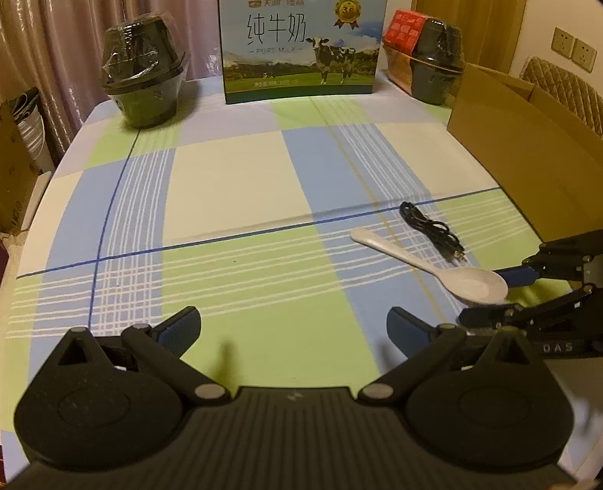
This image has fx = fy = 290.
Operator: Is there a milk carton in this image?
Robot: yes
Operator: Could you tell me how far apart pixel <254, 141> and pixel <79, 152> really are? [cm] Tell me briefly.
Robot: The real-world distance between pixel <254, 141> and pixel <79, 152> is approximately 27.5cm.
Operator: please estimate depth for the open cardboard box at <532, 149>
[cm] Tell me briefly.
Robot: In camera coordinates, the open cardboard box at <532, 149> has a depth of 24.7cm.
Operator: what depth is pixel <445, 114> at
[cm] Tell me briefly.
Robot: The camera is separated from pixel <445, 114> by 44.7cm.
